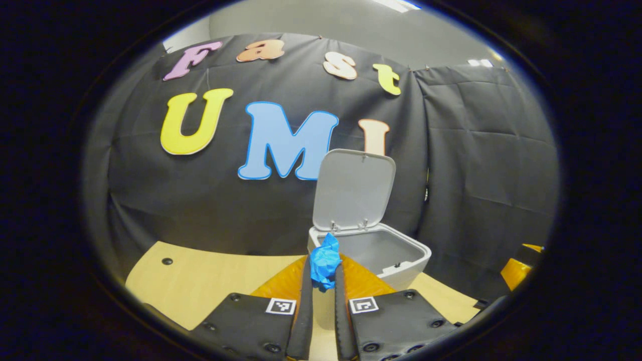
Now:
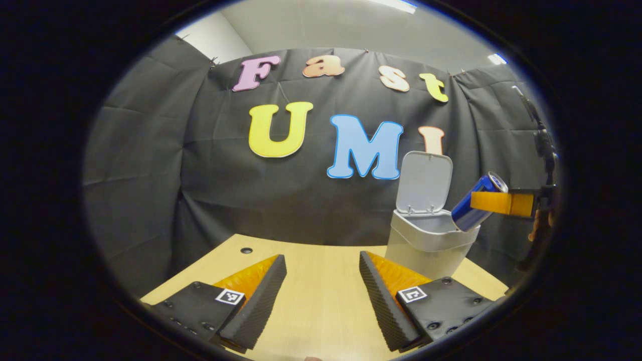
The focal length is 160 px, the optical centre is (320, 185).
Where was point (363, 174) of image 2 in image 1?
[284, 175]
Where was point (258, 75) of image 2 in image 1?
[191, 62]
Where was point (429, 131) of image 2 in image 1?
[371, 124]
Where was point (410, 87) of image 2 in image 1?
[357, 76]
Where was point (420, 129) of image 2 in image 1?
[361, 122]
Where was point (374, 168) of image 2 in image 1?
[298, 167]
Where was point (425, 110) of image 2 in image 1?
[370, 102]
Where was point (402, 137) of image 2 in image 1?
[336, 130]
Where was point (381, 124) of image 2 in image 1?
[311, 114]
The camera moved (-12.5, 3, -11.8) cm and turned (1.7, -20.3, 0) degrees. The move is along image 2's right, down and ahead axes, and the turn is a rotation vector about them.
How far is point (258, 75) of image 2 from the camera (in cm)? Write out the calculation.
Same point in image 1: (191, 62)
Lens distortion: too large to triangulate
Estimated depth: about 67.8 cm
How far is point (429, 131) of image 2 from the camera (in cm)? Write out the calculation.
Same point in image 1: (371, 124)
Lens distortion: too large to triangulate
Estimated depth: about 68.2 cm
